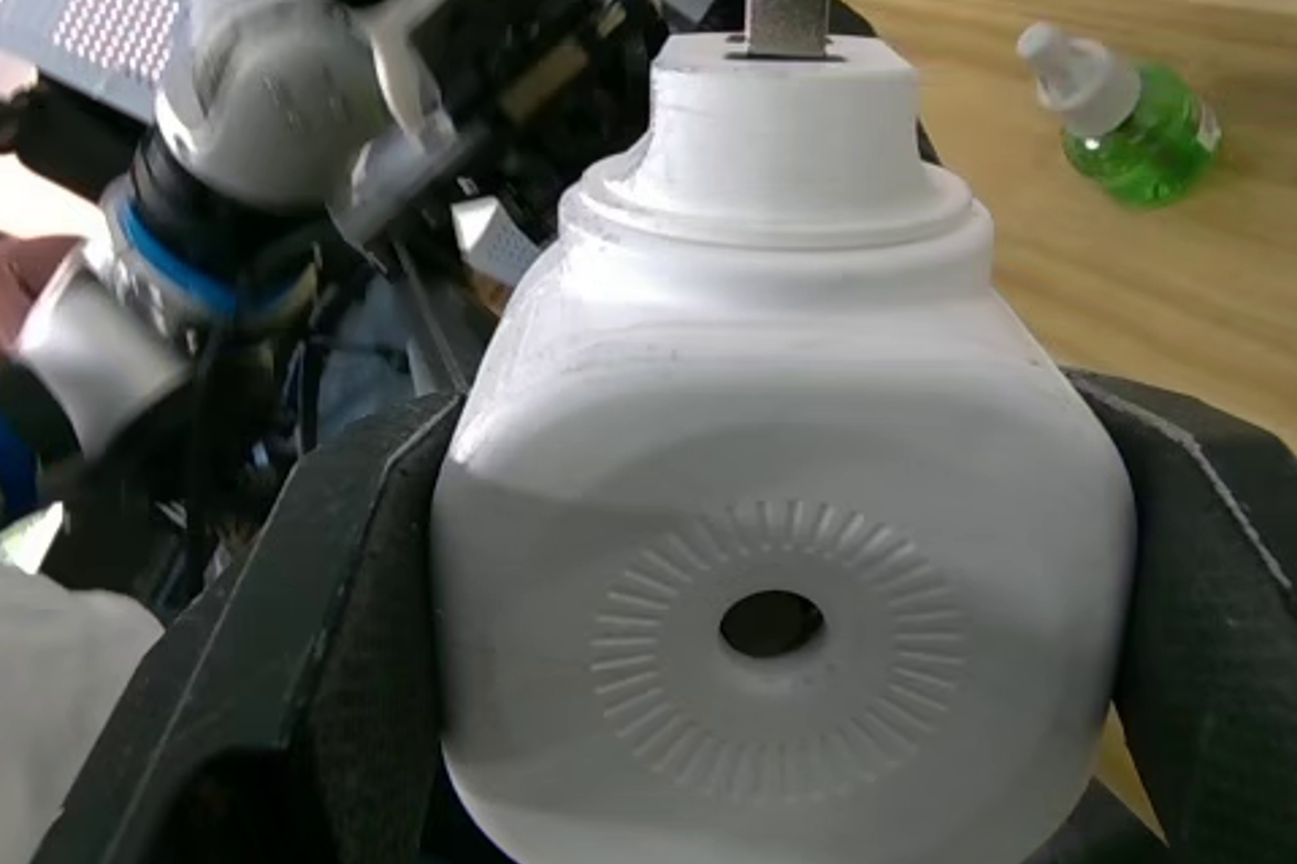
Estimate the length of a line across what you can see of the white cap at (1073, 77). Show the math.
Real span ≈ 2.6 cm
Opposite edges: (1046, 105), (1105, 46)
Apparent span = √((1105 - 1046)² + (105 - 46)²) = 83 px
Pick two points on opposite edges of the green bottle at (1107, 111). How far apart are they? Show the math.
Real span ≈ 3.8 cm
Opposite edges: (1073, 161), (1139, 65)
Apparent span = √((1139 - 1073)² + (161 - 65)²) = 116 px
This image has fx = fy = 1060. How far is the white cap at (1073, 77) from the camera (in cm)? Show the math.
Depth = focal length · real span / apparent span = 1060 · 2.6 / 83 = 33.2 cm
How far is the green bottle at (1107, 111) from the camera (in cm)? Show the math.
Depth = focal length · real span / apparent span = 1060 · 3.8 / 116 = 34.7 cm
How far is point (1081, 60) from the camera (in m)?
0.338
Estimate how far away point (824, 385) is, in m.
0.075
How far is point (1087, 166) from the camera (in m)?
0.371
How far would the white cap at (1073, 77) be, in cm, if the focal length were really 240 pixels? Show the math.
Depth = focal length · real span / apparent span = 240 · 2.6 / 83 = 7.5 cm
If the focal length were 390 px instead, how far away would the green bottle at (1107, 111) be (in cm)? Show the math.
Depth = focal length · real span / apparent span = 390 · 3.8 / 116 = 12.8 cm
